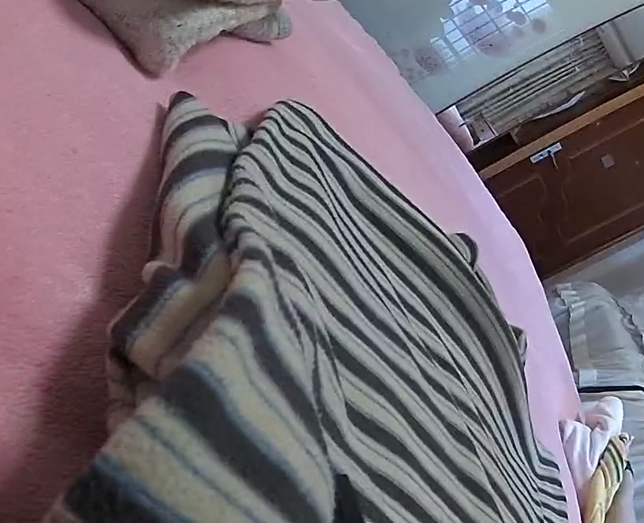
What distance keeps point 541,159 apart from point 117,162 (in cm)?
293.4

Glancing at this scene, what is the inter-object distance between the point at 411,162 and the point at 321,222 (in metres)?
0.384

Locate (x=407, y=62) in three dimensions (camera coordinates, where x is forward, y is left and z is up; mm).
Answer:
(1974, -387, 874)

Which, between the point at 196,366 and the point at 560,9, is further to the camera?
the point at 560,9

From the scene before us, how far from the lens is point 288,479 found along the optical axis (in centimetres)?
7.9

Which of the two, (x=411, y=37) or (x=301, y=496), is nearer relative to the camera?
(x=301, y=496)

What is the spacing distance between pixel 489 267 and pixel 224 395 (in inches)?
26.10

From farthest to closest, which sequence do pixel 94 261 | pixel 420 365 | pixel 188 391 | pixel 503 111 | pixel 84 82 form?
pixel 503 111 > pixel 420 365 > pixel 84 82 > pixel 94 261 > pixel 188 391

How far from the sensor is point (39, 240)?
10.3 centimetres

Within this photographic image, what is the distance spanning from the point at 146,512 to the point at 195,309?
4.8 cm

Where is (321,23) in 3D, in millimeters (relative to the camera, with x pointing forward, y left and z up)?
(694, -12, 374)

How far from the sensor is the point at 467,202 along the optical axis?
33.89 inches

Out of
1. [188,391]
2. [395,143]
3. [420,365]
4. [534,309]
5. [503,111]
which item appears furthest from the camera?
[503,111]

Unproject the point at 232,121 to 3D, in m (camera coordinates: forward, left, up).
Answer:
(0.225, 0.040, 0.068)

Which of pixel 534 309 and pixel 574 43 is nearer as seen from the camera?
pixel 534 309

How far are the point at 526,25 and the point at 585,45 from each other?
0.368 metres

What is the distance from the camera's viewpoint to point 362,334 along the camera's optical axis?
0.188 m

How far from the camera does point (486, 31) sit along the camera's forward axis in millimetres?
1846

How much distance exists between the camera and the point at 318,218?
0.699 feet

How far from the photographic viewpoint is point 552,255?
2.941 m

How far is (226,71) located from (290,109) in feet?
0.140

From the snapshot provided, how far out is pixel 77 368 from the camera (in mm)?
93

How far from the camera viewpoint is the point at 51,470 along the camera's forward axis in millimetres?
75
